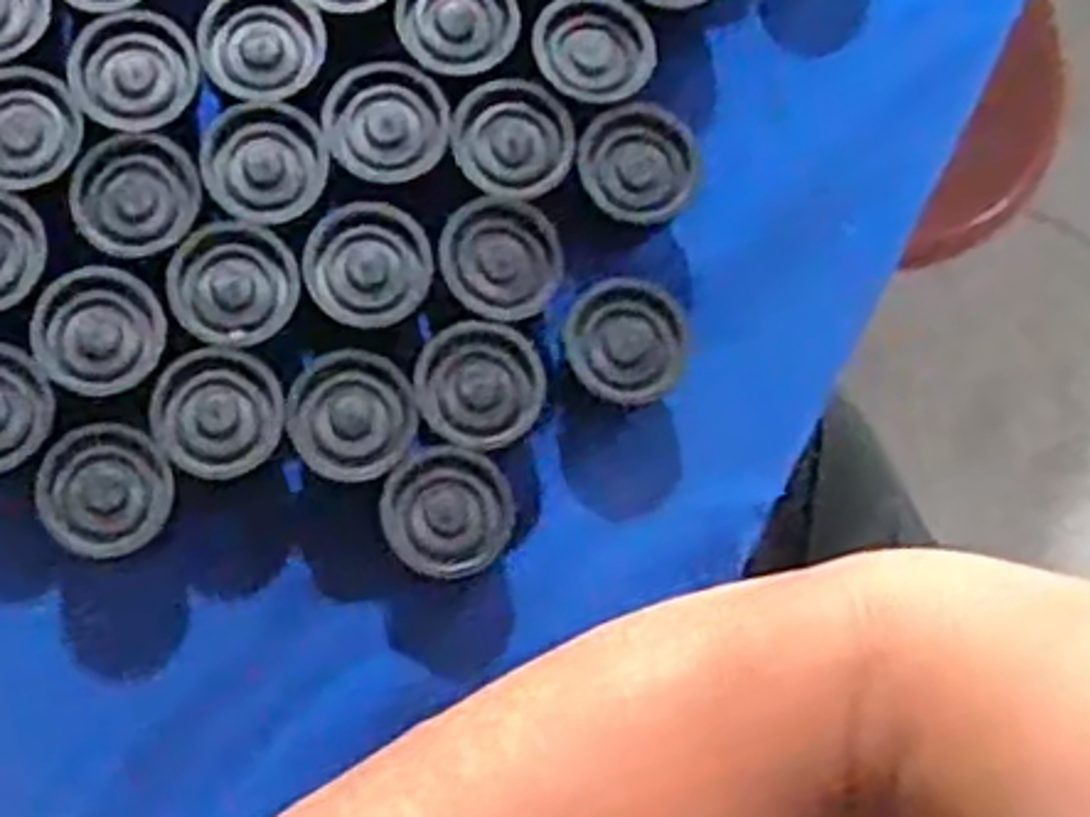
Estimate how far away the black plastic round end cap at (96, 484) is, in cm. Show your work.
Edge pixels: (33, 492), (176, 492)
Real size ≈ 3.9 cm
Apparent size = 176 - 33 = 143 px
Focal length ≈ 1380 px
Distance = focal length × real size / apparent size = 1380 × 3.9 / 143 = 37.6 cm
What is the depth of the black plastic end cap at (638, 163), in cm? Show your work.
Edge pixels: (638, 102), (638, 226)
Real size ≈ 3.7 cm
Apparent size = 226 - 102 = 124 px
Distance = focal length × real size / apparent size = 1380 × 3.7 / 124 = 41.2 cm
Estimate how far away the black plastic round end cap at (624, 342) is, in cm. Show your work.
Edge pixels: (627, 278), (627, 407)
Real size ≈ 3.8 cm
Apparent size = 407 - 278 = 129 px
Distance = focal length × real size / apparent size = 1380 × 3.8 / 129 = 40.7 cm
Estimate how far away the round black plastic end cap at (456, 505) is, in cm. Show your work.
Edge pixels: (378, 512), (517, 512)
Real size ≈ 3.8 cm
Apparent size = 517 - 378 = 139 px
Distance = focal length × real size / apparent size = 1380 × 3.8 / 139 = 37.7 cm
